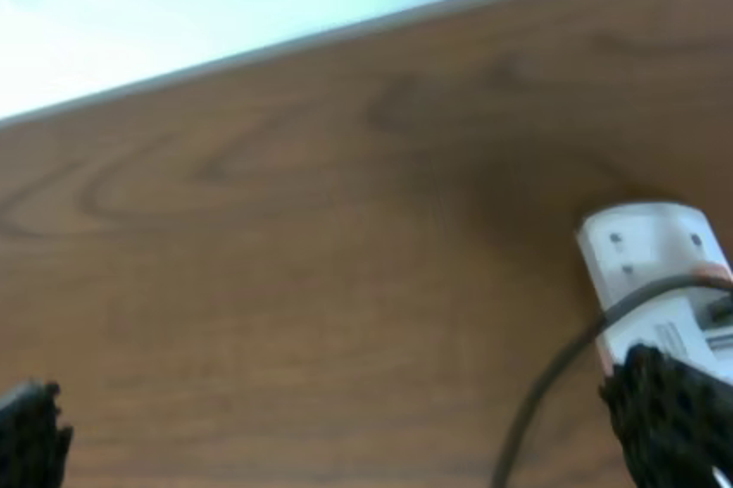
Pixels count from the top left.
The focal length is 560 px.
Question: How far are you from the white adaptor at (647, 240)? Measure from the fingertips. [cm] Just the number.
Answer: 28.2

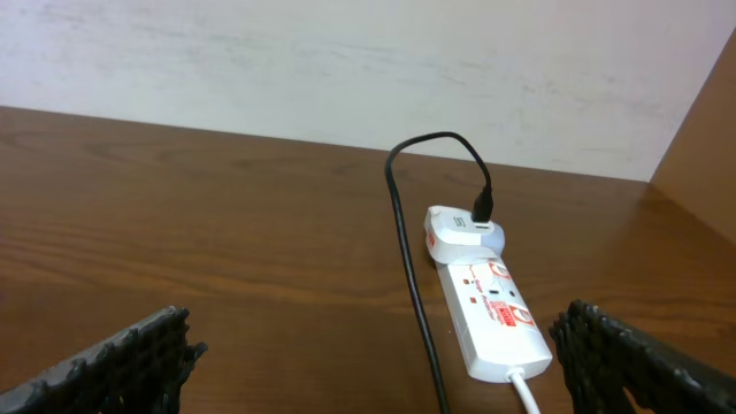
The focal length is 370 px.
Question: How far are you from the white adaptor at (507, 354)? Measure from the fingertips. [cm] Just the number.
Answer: 21.7

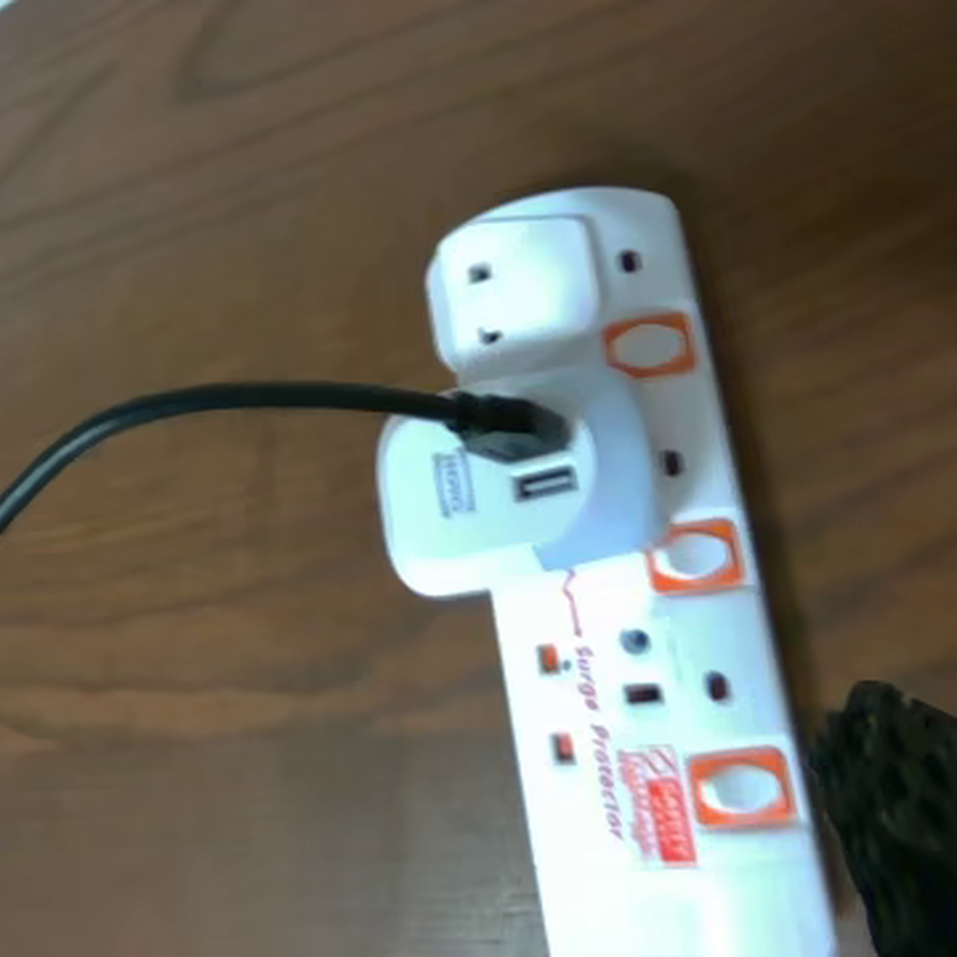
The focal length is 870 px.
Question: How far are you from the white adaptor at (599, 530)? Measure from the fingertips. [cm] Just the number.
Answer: 11.1

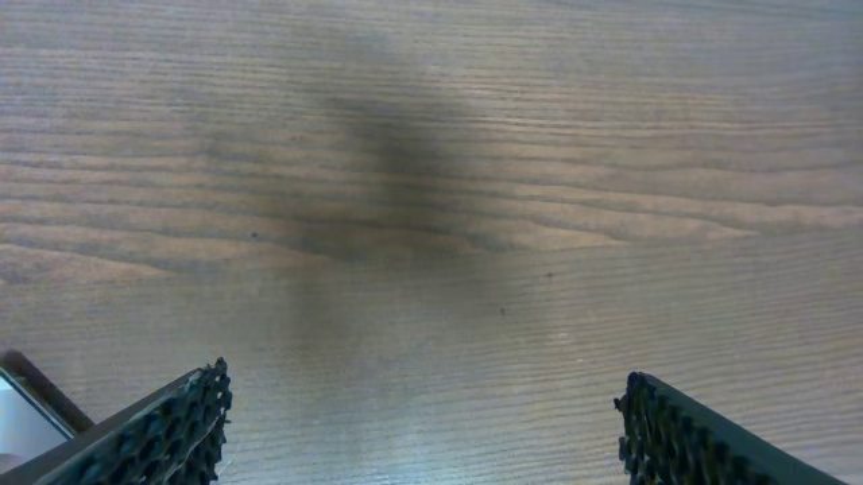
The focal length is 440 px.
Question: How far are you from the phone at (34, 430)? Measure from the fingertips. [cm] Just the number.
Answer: 20.7

